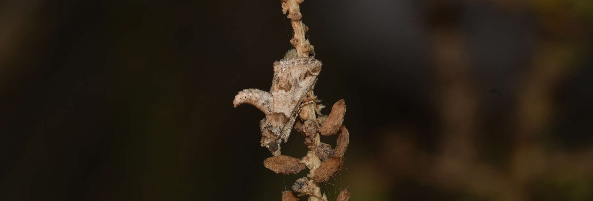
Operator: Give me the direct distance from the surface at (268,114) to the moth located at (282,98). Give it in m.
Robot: 0.003 metres.
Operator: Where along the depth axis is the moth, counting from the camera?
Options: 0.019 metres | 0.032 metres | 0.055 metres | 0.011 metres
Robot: 0.055 metres
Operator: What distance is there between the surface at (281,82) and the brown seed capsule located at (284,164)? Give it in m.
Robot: 0.010 metres.
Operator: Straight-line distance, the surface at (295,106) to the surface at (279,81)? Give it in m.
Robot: 0.004 metres.
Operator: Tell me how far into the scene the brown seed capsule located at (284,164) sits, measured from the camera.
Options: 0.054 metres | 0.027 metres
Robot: 0.054 metres
